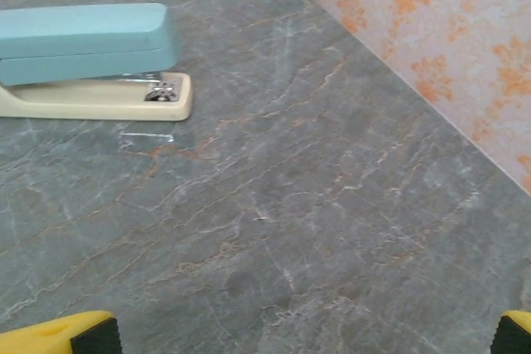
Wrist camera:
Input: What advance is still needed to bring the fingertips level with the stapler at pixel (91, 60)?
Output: Roughly 15.8 centimetres ahead of the tips.
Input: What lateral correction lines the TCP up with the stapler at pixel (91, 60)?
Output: About 12.5 centimetres left, I think.
